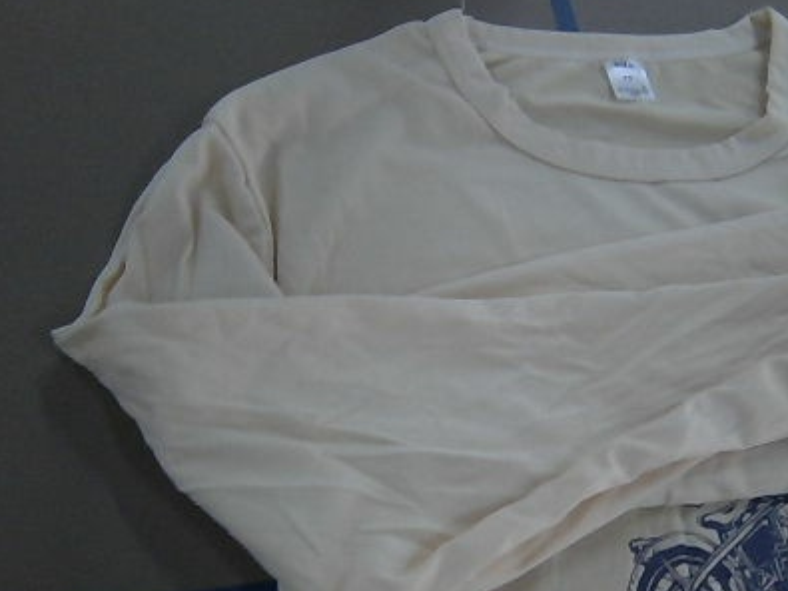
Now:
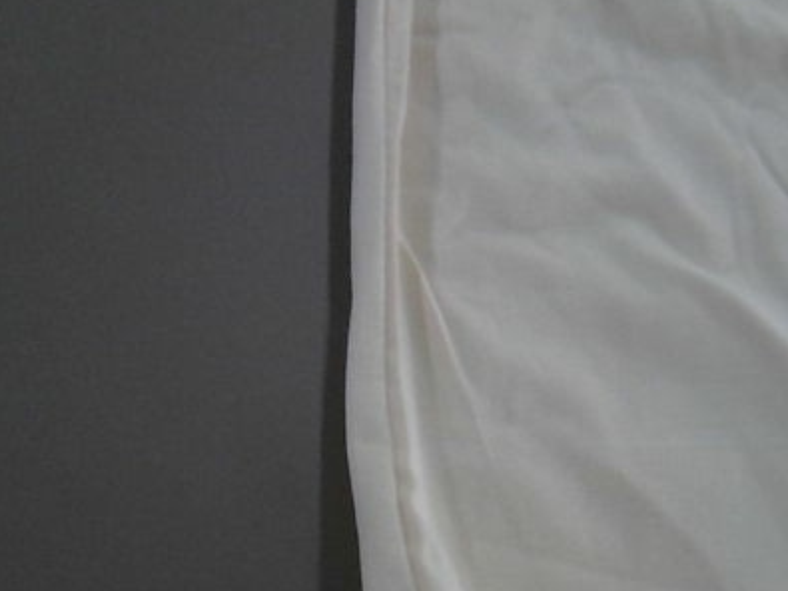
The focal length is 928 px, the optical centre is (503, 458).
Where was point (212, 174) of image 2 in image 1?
out of view
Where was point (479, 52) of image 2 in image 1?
out of view
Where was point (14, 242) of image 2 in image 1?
out of view
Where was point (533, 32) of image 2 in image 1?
out of view
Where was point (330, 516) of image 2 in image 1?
out of view
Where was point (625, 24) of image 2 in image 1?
out of view
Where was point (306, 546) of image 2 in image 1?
out of view
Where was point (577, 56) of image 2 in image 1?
out of view
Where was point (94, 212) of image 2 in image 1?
out of view
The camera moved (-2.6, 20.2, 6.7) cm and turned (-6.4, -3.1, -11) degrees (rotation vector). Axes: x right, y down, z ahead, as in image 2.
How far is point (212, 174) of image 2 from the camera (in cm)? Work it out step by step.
In image 1: out of view, so can't triangulate
Depth ≈ 20.6 cm
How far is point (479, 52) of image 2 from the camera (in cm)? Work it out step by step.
In image 1: out of view, so can't triangulate
Depth ≈ 22.6 cm
